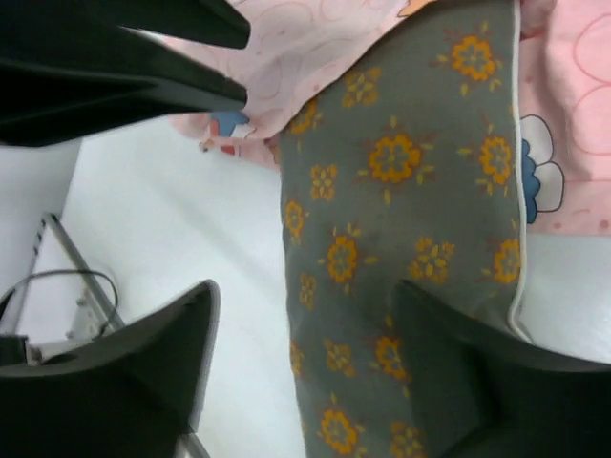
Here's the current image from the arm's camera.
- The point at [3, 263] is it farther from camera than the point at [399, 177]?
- yes
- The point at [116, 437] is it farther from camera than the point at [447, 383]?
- no
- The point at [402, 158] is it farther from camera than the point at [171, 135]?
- no
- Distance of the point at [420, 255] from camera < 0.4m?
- yes
